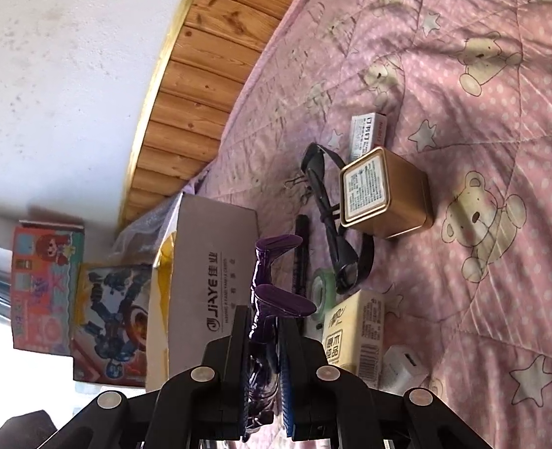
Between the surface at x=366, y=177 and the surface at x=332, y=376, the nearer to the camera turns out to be the surface at x=332, y=376.
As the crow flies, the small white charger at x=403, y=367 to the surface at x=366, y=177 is 126 millimeters.
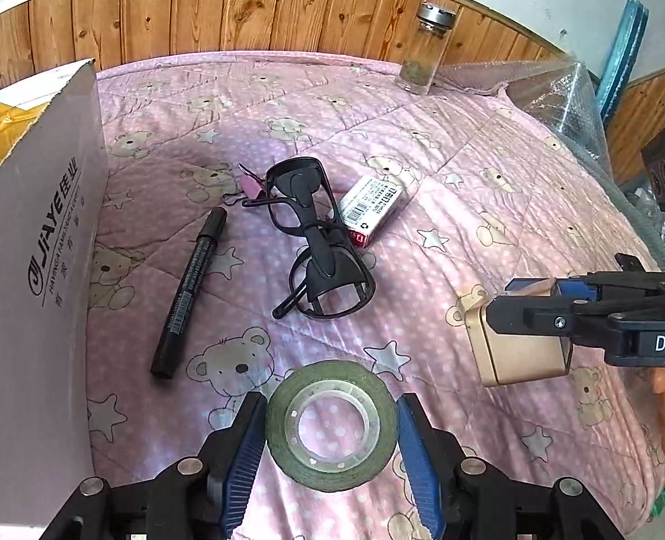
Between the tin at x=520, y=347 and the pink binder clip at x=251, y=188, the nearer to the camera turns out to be the tin.
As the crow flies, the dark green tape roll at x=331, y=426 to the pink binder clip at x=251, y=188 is 198 millimeters.
